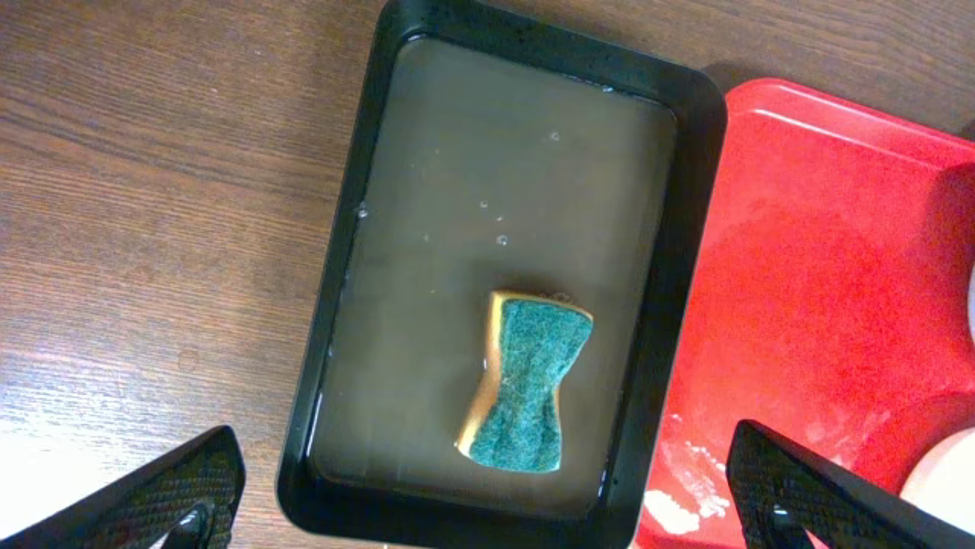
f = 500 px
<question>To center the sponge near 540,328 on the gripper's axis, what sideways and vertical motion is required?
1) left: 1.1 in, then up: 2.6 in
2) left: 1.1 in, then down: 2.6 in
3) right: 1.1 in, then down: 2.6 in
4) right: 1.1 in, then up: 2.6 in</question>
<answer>3</answer>
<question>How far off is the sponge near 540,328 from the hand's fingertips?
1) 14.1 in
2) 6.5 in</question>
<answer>2</answer>
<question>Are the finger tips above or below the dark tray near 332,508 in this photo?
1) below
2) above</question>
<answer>2</answer>
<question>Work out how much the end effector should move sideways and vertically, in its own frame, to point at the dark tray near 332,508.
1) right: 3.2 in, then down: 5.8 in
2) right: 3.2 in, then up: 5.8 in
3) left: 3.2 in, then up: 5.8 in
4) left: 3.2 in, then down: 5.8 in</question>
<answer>4</answer>
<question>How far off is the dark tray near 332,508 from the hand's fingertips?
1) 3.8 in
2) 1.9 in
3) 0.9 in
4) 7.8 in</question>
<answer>4</answer>
